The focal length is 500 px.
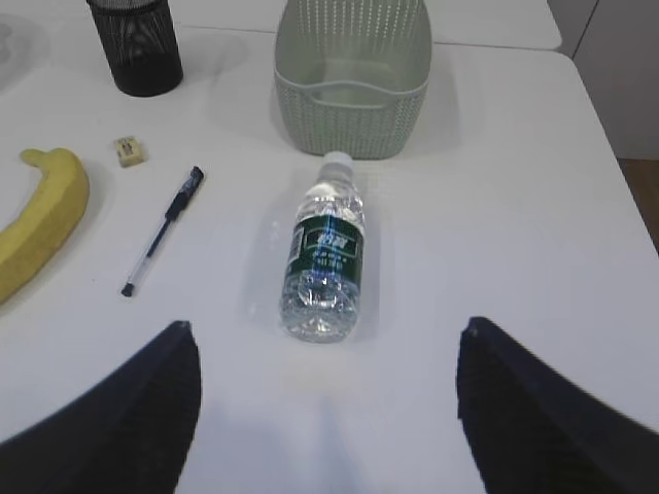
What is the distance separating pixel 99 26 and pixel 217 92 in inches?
5.32

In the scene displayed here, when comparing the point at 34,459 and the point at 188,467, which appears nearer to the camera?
the point at 34,459

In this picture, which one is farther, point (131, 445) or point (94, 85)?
point (94, 85)

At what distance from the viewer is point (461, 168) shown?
1.723 ft

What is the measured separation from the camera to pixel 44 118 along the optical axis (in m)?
0.556

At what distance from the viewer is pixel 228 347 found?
39.2 cm

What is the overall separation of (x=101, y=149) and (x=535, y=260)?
0.441m

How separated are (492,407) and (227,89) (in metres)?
0.559

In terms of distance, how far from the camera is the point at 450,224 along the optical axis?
476mm

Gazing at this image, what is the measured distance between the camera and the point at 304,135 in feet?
1.667

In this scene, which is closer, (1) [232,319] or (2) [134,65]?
(1) [232,319]

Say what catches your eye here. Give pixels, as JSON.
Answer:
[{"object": "water bottle", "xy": [324, 252]}]

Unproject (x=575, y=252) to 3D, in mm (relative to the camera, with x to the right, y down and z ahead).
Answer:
(219, 21, 458)

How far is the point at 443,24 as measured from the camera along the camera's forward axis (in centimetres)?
70.3

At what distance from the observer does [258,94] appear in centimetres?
59.3

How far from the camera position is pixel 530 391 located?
8.5 centimetres

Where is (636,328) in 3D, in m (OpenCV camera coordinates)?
(0.246, 0.080, 0.411)

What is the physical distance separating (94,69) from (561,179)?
548mm
